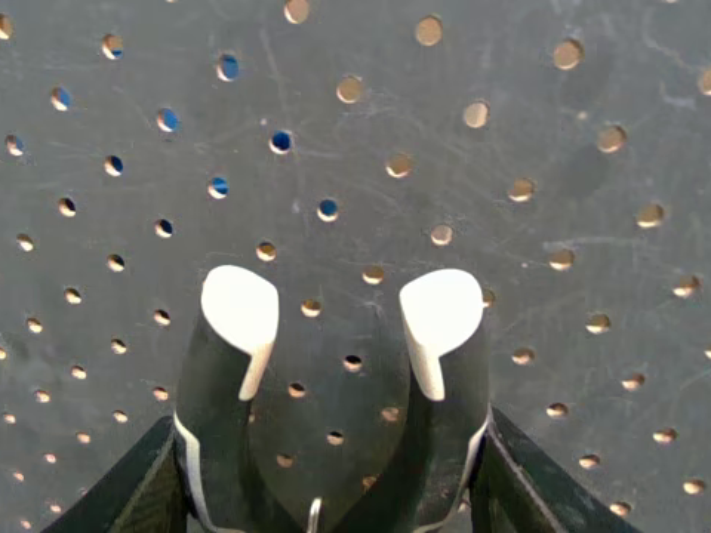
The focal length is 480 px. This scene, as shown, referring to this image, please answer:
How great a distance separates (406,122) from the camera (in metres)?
0.10

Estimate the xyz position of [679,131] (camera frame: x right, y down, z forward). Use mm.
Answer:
(62, -26, 98)

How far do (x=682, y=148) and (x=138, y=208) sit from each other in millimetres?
118

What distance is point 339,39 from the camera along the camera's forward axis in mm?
97

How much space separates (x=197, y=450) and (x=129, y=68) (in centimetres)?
8.1

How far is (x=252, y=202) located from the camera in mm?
111

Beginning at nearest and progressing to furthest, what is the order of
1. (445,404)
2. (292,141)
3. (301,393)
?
1. (445,404)
2. (292,141)
3. (301,393)

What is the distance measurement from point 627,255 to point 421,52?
6.2cm

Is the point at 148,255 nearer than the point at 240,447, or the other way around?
the point at 240,447

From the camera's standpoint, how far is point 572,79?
97mm

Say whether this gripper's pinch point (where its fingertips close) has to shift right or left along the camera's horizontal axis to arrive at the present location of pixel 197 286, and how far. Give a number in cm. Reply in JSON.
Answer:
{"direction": "left", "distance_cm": 3.2}

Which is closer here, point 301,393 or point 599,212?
point 599,212

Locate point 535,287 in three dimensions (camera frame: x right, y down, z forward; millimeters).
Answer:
(41, 5, 113)

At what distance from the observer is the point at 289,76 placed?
0.328ft

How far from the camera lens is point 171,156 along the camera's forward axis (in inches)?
4.25

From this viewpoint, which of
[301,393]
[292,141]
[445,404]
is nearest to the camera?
[445,404]

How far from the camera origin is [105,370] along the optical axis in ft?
0.44

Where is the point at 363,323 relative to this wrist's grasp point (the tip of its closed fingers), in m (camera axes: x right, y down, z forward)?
(0.010, -0.022, 0.024)

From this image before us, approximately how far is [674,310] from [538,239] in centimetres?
3.5

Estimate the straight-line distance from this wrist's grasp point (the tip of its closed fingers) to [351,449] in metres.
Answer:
0.04

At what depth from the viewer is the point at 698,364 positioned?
11.7cm

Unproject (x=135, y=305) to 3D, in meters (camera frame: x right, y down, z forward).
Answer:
(-0.059, 0.011, 0.125)

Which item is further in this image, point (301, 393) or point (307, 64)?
point (301, 393)

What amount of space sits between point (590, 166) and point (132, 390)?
0.13 metres

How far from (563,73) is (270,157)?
6.2 cm

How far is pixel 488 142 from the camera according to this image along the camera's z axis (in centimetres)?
10.2

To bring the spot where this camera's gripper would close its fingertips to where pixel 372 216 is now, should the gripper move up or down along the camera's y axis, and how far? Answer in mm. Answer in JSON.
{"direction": "up", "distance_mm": 47}
